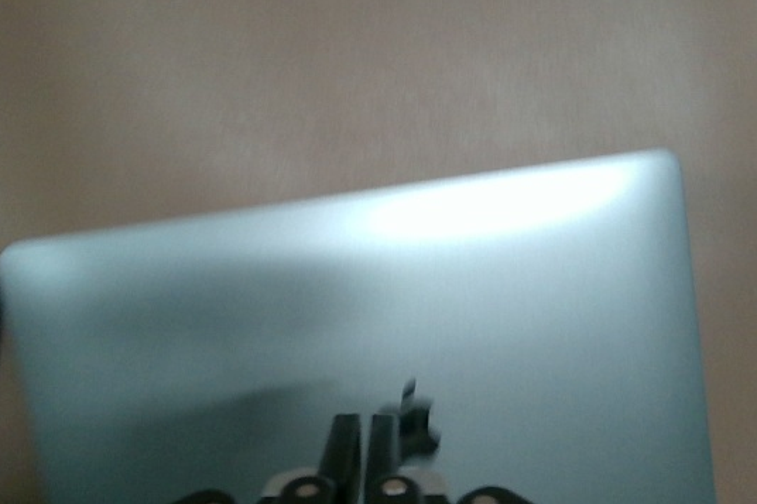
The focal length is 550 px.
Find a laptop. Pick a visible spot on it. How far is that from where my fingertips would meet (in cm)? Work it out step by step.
Where the fingertips would meet: at (366, 447), depth ≈ 16.4 cm
Laptop: at (194, 350), depth ≈ 23.3 cm
Forward = object depth - fingertip depth = 23.3 - 16.4 = 6.9 cm
Right of the fingertips ≈ -7.8 cm
Down from the fingertips ≈ -1.5 cm
Distance = sqrt(forward^2 + right^2 + down^2) = sqrt(6.9^2 + (-7.8)^2 + (-1.5)^2) = 10.5 cm
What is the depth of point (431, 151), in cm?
25.1
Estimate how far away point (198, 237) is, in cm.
23.1
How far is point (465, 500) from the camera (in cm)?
11.2
